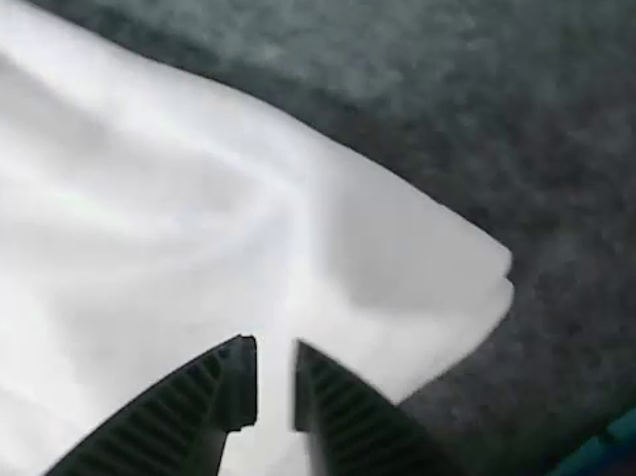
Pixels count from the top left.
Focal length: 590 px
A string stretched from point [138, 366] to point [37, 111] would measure 7.7 cm.
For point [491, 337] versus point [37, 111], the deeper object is point [491, 337].
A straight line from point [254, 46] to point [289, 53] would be 0.8 cm long.
